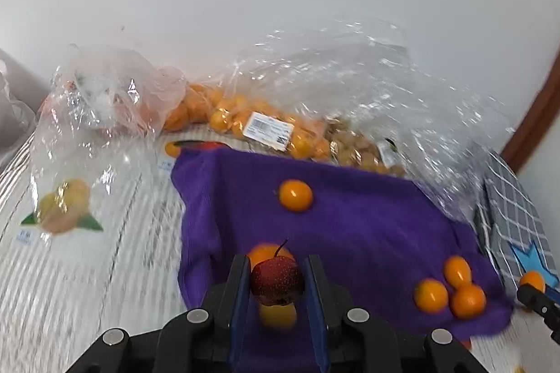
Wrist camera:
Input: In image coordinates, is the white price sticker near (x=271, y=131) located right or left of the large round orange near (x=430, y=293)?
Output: left
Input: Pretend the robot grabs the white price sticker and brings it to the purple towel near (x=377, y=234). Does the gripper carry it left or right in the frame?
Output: right
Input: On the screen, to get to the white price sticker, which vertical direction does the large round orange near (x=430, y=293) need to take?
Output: up
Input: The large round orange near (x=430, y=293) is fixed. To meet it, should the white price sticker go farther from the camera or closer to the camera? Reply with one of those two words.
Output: closer
